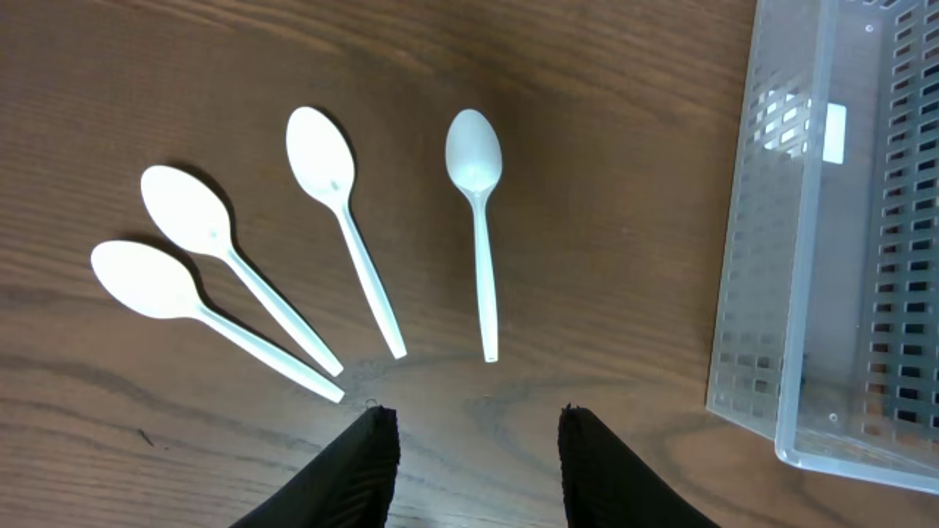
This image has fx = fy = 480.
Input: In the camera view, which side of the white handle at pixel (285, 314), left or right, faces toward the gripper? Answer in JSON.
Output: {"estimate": "right"}
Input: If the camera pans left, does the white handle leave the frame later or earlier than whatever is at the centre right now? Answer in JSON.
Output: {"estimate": "later"}
